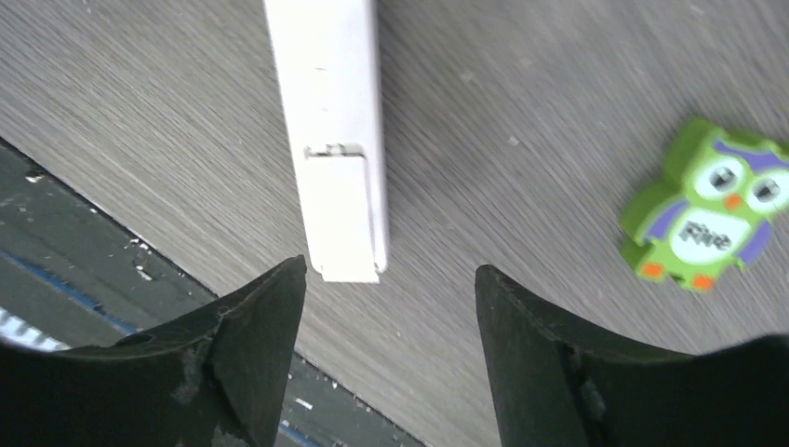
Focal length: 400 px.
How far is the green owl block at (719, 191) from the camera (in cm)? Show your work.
Physical size: about 6.9 cm
Endpoints: (658, 280), (759, 136)
Size in the image = sqrt((759 - 658)^2 + (280 - 136)^2) = 176 px
Distance from the camera = focal length * physical size / size in the image = 400 * 6.9 / 176 = 15.7 cm
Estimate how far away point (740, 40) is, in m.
0.15
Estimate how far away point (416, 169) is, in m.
0.18
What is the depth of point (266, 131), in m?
0.18
